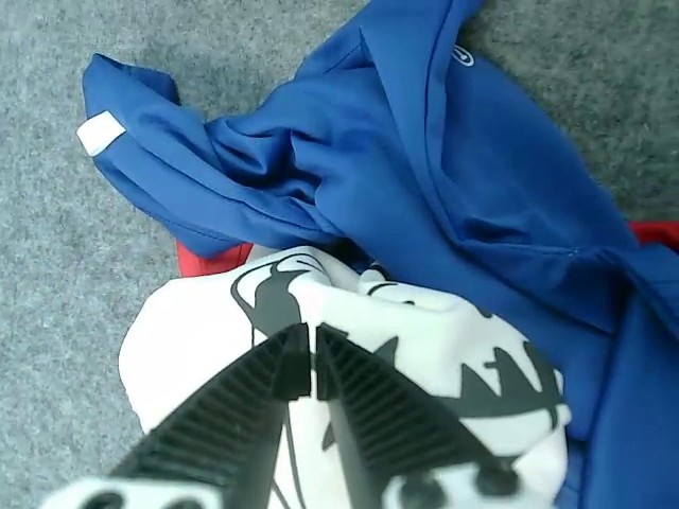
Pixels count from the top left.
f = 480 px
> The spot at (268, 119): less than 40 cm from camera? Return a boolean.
True
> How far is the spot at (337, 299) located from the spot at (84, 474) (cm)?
22.1
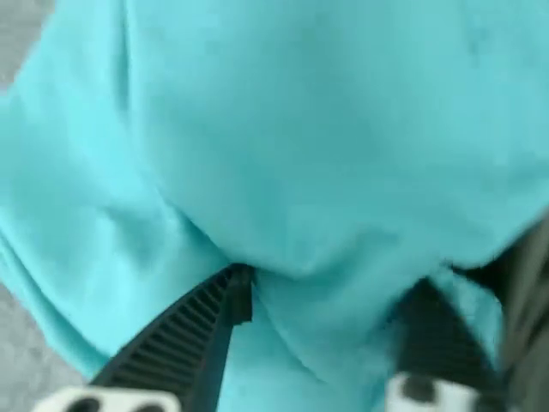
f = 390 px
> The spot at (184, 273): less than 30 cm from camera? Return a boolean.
True
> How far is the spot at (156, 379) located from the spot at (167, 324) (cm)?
1.7
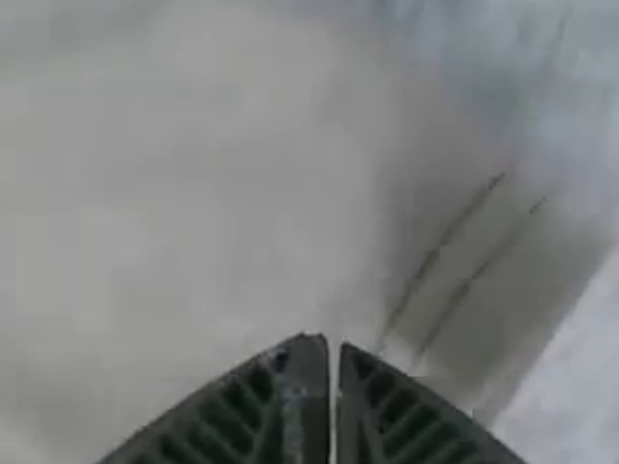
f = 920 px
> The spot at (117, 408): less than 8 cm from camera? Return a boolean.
False
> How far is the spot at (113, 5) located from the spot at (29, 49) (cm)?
1.8
